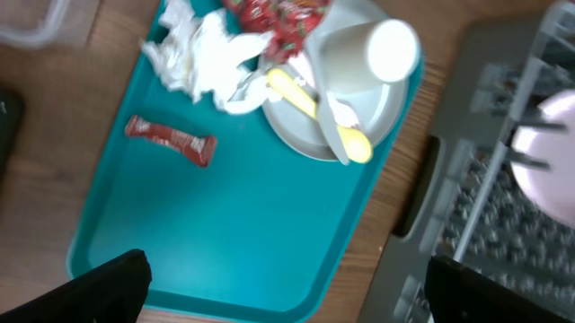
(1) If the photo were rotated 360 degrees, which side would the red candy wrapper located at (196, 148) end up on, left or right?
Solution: Left
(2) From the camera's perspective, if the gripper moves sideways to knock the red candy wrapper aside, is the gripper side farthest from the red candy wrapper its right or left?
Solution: Right
